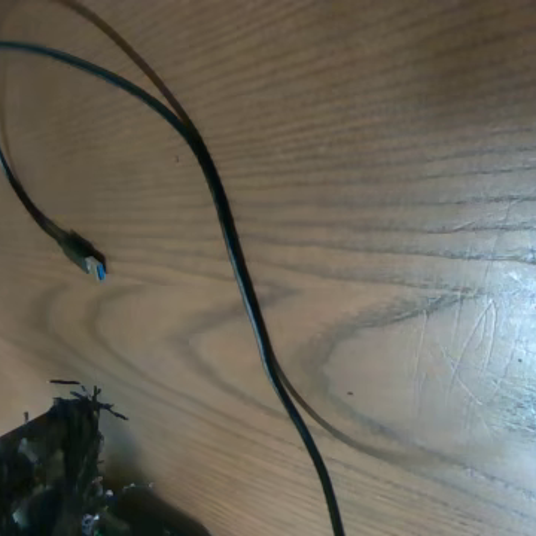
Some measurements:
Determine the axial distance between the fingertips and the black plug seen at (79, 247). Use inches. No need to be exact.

approximately 9 inches

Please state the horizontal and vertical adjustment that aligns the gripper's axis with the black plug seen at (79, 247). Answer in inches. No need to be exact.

left by 6 inches, down by 2 inches

